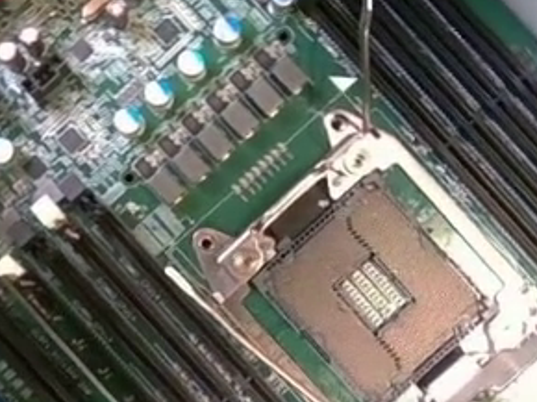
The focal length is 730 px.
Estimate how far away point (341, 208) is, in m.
0.23
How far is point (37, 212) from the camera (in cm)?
21.9
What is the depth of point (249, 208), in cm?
23.4
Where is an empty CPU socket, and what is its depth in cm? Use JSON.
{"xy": [373, 286], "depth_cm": 23.2}
